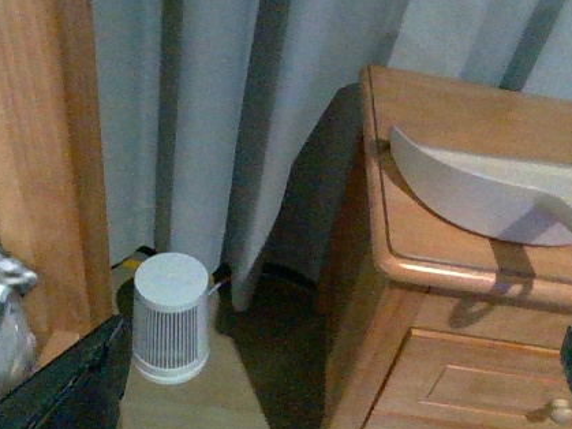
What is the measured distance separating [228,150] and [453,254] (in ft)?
1.502

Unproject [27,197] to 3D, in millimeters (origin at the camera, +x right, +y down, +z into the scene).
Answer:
(-178, -12, 379)

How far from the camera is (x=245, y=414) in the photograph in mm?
859

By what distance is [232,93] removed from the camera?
0.772m

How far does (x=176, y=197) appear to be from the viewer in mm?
886

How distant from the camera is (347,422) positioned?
0.616m

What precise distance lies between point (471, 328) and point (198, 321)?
1.501 ft

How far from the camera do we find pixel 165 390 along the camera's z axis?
0.876m

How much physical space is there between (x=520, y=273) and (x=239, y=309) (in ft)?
2.131

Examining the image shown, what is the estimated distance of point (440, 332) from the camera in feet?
1.665

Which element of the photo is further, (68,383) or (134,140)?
(134,140)

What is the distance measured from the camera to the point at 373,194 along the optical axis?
51.8 centimetres

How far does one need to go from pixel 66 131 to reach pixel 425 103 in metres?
0.466

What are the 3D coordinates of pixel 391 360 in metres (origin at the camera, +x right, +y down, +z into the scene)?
(0.105, 0.145, 0.537)

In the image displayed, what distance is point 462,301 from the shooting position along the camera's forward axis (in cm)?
47.5

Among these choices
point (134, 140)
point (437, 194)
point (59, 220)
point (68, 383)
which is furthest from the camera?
point (134, 140)

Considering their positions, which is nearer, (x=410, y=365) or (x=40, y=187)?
(x=40, y=187)

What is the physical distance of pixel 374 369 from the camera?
54.9 cm

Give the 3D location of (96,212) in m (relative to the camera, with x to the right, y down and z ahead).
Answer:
(-0.151, -0.002, 0.437)

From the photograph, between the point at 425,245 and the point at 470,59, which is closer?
the point at 425,245

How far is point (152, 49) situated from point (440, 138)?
0.437 meters

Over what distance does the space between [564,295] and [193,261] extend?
1.845ft

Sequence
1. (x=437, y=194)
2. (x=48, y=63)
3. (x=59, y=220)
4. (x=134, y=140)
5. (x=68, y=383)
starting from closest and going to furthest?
1. (x=68, y=383)
2. (x=48, y=63)
3. (x=59, y=220)
4. (x=437, y=194)
5. (x=134, y=140)
